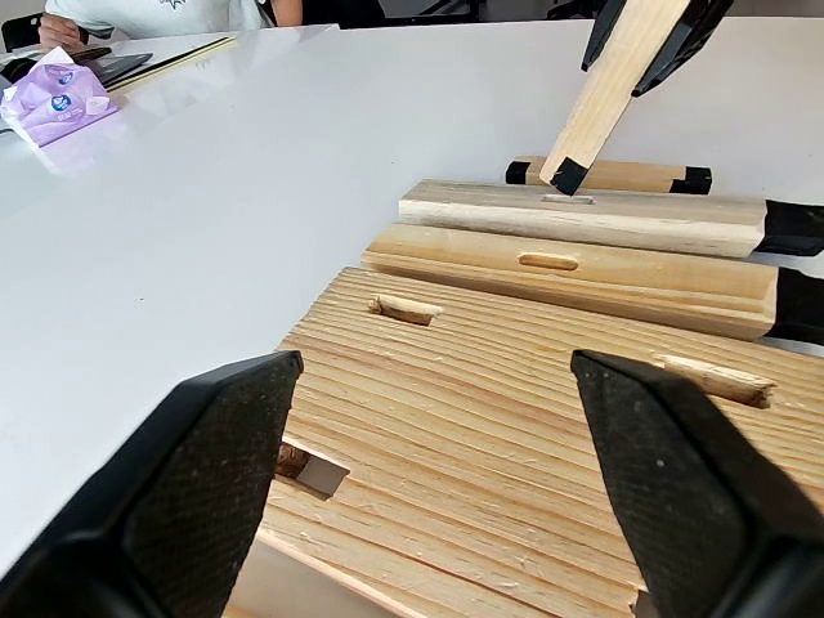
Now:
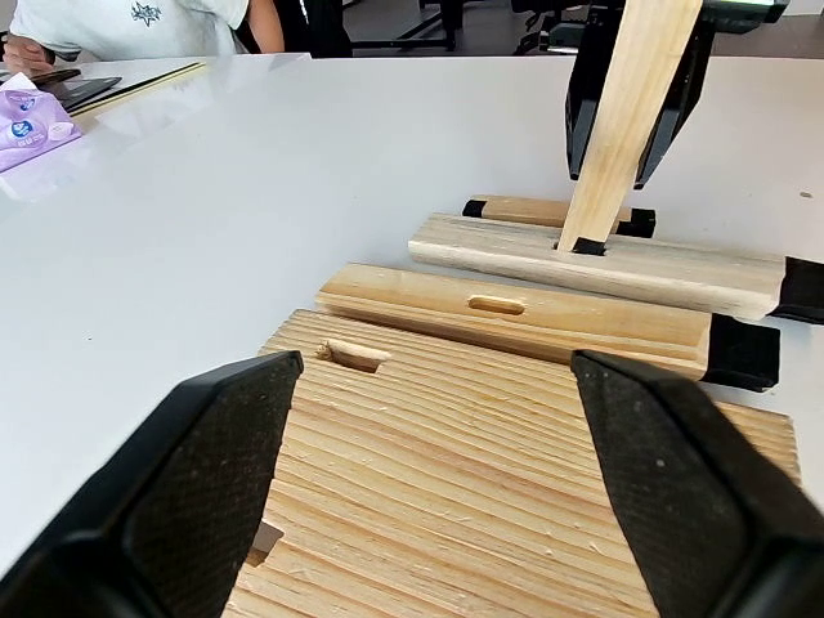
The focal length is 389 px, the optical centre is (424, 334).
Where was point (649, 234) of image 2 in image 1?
[705, 192]
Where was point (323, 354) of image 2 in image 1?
[374, 309]
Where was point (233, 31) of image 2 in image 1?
[260, 6]
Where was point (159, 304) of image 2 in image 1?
[206, 267]
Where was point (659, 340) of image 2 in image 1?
[724, 293]
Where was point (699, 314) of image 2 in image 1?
[765, 268]
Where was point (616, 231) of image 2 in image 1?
[669, 189]
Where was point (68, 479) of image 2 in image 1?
[131, 427]
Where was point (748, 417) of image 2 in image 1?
[820, 366]
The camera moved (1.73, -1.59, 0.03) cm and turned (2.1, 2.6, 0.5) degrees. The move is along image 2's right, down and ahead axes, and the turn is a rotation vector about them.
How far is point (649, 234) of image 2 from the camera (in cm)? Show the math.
In image 1: (705, 192)
Lens distortion: small
Without the rotation = (705, 192) rotated by (-2.1, -2.6, -0.5) degrees = (675, 210)
Disparity in x = 675 − 649 = 26 px
Pixels from centre = 675 − 424 = 251 px
Depth = (focal length × move right − pixels from centre × move ahead) ÷ disparity = (389 × 1.73 − 251 × 0.03) ÷ 26 = (672.97 − 7.53) ÷ 26 = 665.44 ÷ 26 = 25.6 cm
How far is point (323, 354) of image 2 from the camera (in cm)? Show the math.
In image 1: (374, 309)
Lens distortion: small
Without the rotation = (374, 309) rotated by (-2.1, -2.6, -0.5) degrees = (356, 324)
Disparity in x = 356 − 323 = 33 px
Pixels from centre = 356 − 424 = -68 px
Depth = (focal length × move right − pixels from centre × move ahead) ÷ disparity = (389 × 1.73 − (-68) × 0.03) ÷ 33 = (672.97 − (-2.04)) ÷ 33 = 675.01 ÷ 33 = 20.5 cm
